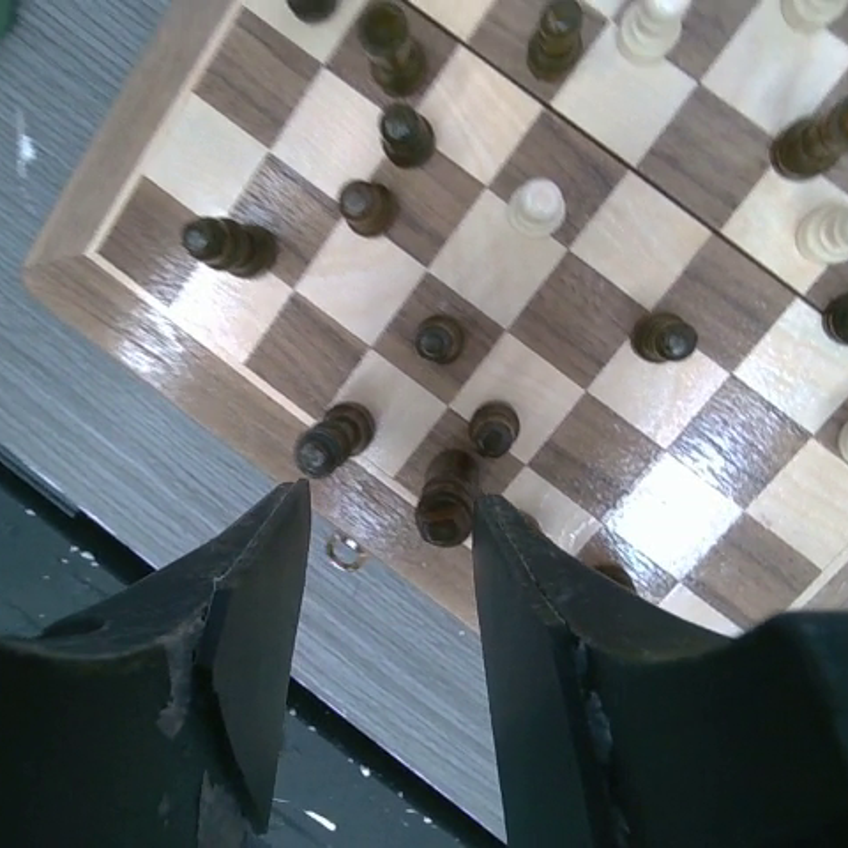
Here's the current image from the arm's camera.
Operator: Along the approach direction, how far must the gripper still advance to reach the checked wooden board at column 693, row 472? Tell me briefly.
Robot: 42 mm from the fingertips.
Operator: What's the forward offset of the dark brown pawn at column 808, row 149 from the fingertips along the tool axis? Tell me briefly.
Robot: That'd be 88 mm.
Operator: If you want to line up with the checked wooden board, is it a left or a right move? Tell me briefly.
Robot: Hmm, right.
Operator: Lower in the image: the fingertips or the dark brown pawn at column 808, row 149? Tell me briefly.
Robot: In the image, the fingertips appear lower than the dark brown pawn at column 808, row 149.
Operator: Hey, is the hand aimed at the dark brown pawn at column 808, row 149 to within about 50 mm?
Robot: Nope.
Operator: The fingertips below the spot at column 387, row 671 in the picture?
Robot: Nope.
